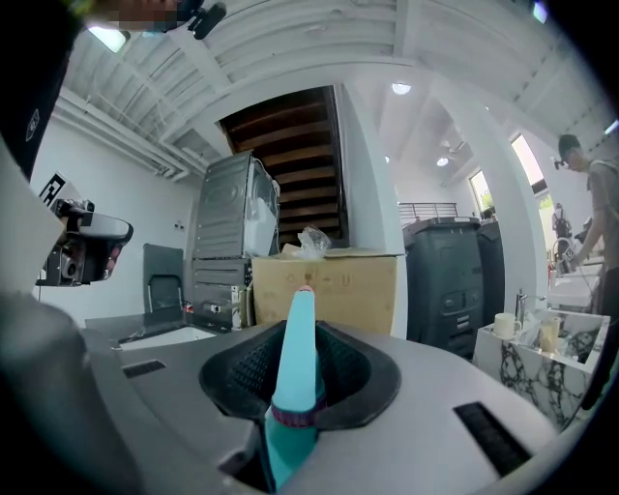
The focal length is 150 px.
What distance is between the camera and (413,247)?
0.80 m

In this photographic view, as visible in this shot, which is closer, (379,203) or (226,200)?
(379,203)

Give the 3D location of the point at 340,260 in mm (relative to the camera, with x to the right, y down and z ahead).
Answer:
(99, 48, 459)

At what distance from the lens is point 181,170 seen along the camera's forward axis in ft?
4.53

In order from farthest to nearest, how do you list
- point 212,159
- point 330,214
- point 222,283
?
1. point 330,214
2. point 212,159
3. point 222,283

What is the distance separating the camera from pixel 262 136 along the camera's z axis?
1425 millimetres

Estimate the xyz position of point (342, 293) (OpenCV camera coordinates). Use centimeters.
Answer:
(10.7, 15.5, 45.3)

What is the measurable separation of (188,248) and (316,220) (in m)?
2.05

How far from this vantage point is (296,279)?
1.611 ft

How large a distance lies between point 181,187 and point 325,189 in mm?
2149

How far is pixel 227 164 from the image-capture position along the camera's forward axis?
3.123 ft

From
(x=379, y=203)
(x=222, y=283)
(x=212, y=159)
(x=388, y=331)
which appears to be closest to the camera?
(x=388, y=331)

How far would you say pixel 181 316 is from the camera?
1426 mm

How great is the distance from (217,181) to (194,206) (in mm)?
1469

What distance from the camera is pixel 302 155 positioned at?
158.5cm

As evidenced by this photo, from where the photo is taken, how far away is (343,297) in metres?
0.45

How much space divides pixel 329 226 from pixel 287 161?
1189mm

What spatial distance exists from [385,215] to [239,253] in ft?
2.79

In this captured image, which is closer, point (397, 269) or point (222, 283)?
point (397, 269)

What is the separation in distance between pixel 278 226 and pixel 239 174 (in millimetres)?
532

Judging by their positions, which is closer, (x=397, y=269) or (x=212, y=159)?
(x=397, y=269)

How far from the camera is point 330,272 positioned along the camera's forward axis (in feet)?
1.52

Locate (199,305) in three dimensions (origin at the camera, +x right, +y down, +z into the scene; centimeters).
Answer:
(-77.1, 42.3, 83.8)
